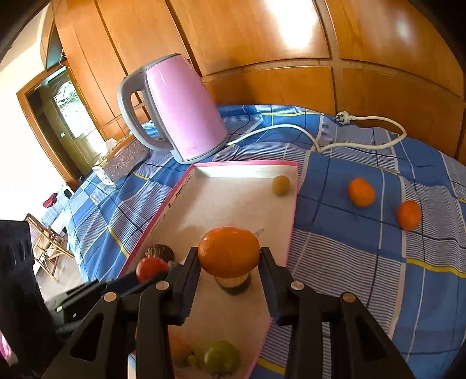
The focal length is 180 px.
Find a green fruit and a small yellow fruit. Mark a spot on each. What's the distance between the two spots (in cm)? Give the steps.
Green fruit: at (222, 356), depth ≈ 10.8 cm
Small yellow fruit: at (280, 183), depth ≈ 23.4 cm
Gap in the image plane ≈ 17.0 cm
Depth gap = 23.4 - 10.8 = 12.6 cm
Straight-line distance = √(gap in the image plane² + depth gap²) = √(17.0² + 12.6²) = 21.2 cm
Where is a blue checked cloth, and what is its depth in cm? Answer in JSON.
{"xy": [326, 245], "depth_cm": 17.9}
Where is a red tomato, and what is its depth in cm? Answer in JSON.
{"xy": [151, 266], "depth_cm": 13.3}
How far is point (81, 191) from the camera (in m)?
0.633
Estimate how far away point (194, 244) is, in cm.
23.0
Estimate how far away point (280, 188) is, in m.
0.236
